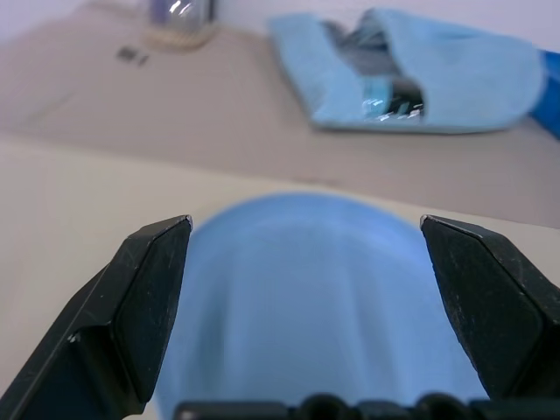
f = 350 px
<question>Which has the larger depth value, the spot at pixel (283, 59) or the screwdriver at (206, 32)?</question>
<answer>This image doesn't seem to have a screwdriver in it.</answer>
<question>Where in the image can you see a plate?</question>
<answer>(314, 298)</answer>
